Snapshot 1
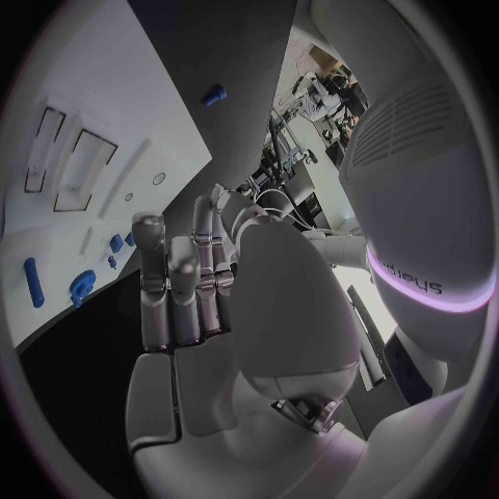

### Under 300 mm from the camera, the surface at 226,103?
Yes.

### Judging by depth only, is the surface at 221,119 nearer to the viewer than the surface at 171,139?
No.

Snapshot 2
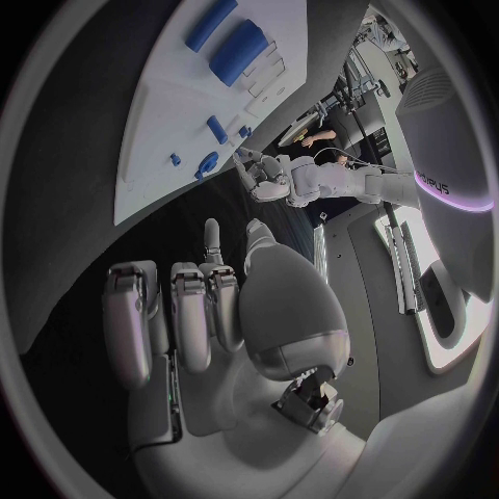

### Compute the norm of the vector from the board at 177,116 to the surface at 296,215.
2256 mm.

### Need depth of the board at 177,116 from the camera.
119 mm.

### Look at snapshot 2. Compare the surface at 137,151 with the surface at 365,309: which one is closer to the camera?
The surface at 137,151.

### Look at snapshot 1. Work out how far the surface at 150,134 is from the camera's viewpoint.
111 mm.

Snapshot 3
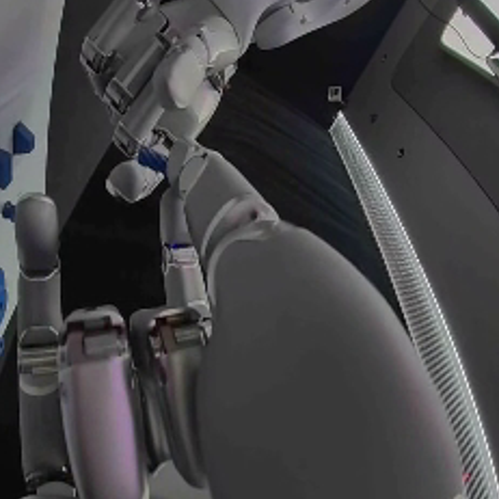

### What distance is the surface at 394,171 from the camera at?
1926 mm.

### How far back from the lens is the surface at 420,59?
1849 mm.

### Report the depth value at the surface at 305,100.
2661 mm.

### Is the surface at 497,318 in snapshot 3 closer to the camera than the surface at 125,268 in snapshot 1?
No.

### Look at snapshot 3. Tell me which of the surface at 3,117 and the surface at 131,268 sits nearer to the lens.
The surface at 3,117.

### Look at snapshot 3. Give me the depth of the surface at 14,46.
148 mm.

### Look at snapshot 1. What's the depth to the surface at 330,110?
1503 mm.

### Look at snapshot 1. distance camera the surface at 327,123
2005 mm.

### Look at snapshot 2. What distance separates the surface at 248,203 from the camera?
1242 mm.

